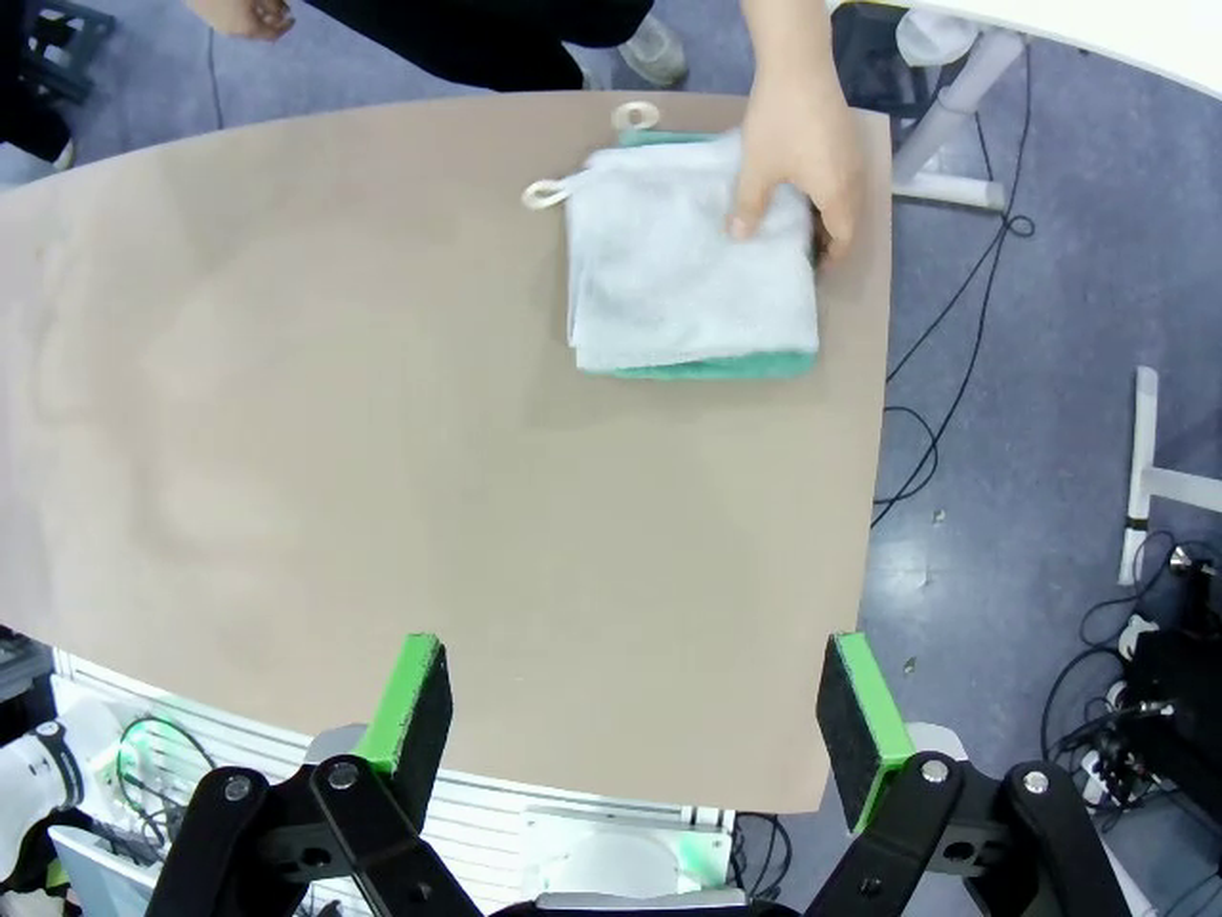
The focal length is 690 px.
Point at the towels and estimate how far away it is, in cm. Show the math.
Location: (667, 287)
Edges: (568, 260), (811, 249)
Apparent size = √((811 − 568)² + (260 − 249)²) = 243 px
True size ≈ 17.2 cm
Depth = focal length × true size ÷ apparent size = 690 × 17.2 ÷ 243 = 48.8 cm
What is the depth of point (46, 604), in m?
0.655
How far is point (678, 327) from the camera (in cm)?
46.0
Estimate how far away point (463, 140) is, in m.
0.534
